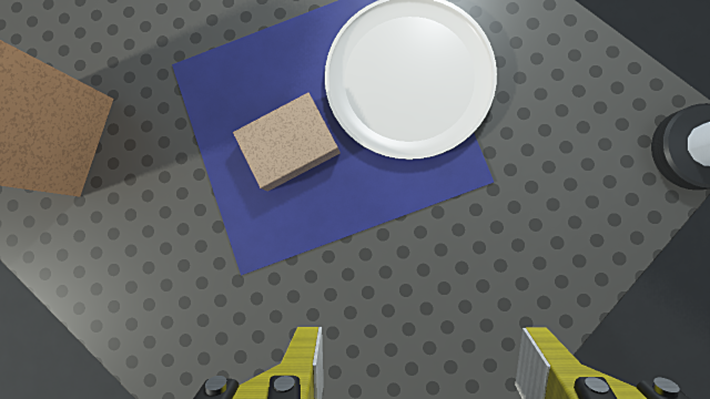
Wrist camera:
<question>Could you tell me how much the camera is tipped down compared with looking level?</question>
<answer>Roughly 83°.</answer>
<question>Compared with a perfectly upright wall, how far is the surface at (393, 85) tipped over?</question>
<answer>Roughly 90°.</answer>
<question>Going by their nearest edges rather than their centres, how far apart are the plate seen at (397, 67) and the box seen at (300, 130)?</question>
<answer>Roughly 1.4 centimeters.</answer>
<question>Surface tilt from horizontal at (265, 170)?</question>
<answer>Roughly 0°.</answer>
